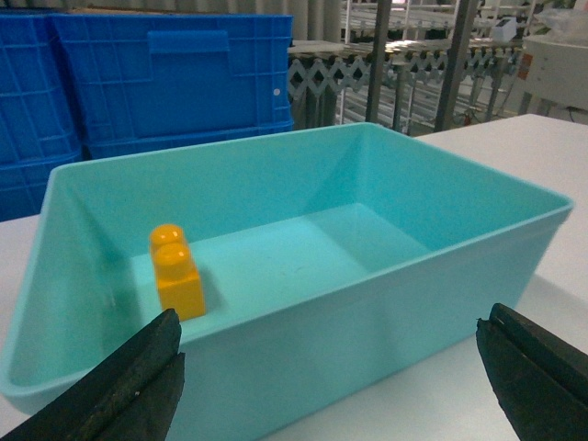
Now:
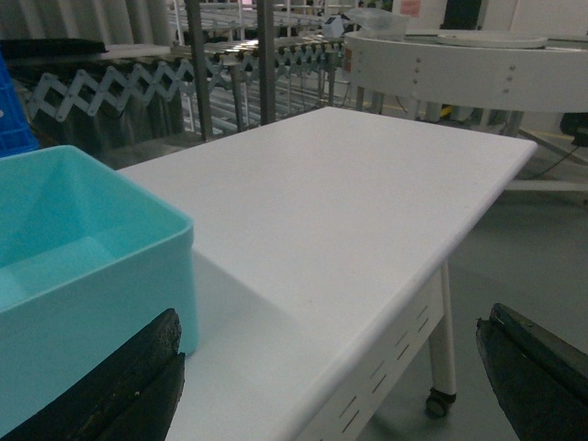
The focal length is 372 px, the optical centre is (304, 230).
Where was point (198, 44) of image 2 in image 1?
[382, 43]
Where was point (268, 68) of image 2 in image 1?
[457, 70]
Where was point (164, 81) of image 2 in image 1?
[336, 76]
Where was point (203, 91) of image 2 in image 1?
[376, 88]
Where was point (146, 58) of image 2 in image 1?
[322, 53]
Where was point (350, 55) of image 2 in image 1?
[530, 61]
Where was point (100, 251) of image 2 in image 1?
[374, 217]
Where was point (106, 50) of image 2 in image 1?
[292, 45]
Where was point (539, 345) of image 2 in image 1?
on the gripper
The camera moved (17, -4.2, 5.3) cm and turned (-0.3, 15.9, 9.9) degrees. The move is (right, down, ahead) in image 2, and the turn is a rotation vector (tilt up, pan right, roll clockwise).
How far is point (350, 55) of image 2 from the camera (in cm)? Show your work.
Match in image 1: (530, 61)
Lens distortion: small
Without the rotation = (530, 61) rotated by (0.3, -15.9, -9.9) degrees = (379, 52)
Disparity in x = 379 - 350 = 29 px
Pixels from centre = 379 - 304 = 75 px
Depth = (focal length * move right - pixels from centre * move ahead) / disparity = (372 * 17 - 75 * 5.3) / 29 = (6324 - 397.5) / 29 = 5926.5 / 29 = 204.4 cm
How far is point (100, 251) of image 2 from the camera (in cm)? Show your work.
Match in image 1: (374, 217)
Lens distortion: small
Without the rotation = (374, 217) rotated by (0.3, -15.9, -9.9) degrees = (267, 212)
Disparity in x = 267 - 100 = 167 px
Pixels from centre = 267 - 304 = -37 px
Depth = (focal length * move right - pixels from centre * move ahead) / disparity = (372 * 17 - (-37) * 5.3) / 167 = (6324 - (-196.1)) / 167 = 6520.1 / 167 = 39.0 cm
